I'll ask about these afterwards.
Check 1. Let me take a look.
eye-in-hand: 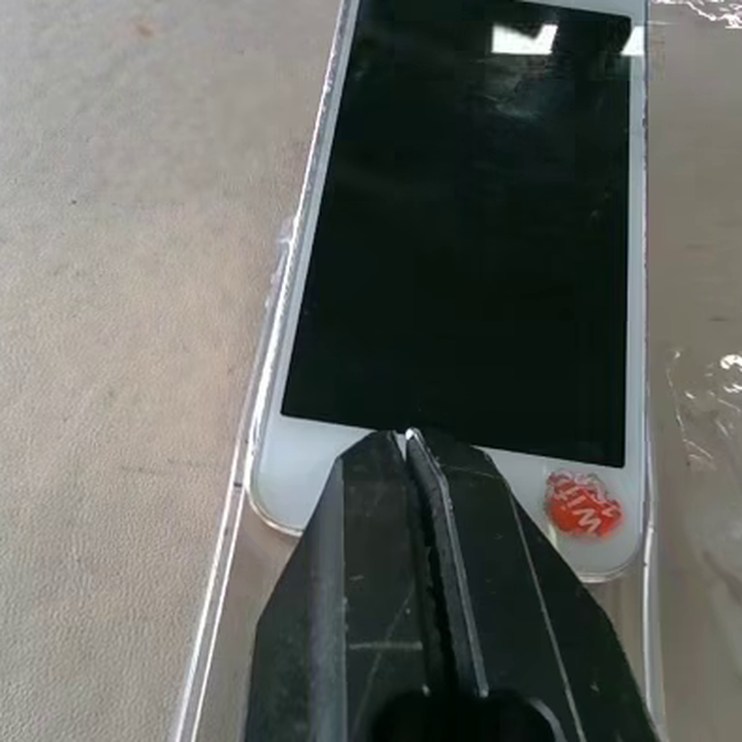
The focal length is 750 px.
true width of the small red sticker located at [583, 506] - 0.4 inches
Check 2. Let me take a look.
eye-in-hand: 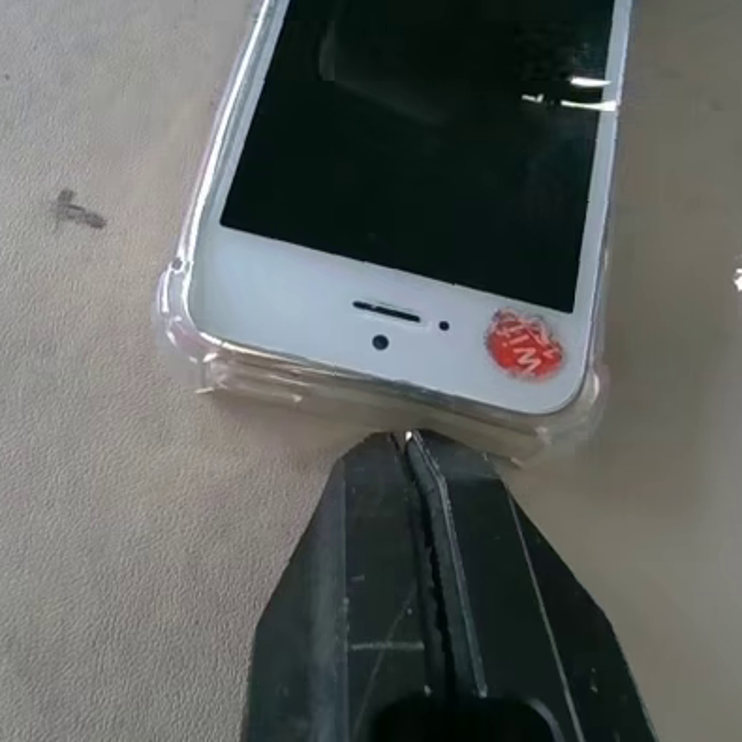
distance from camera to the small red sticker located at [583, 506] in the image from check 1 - 4.1 inches
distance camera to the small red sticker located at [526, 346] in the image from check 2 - 4.0 inches
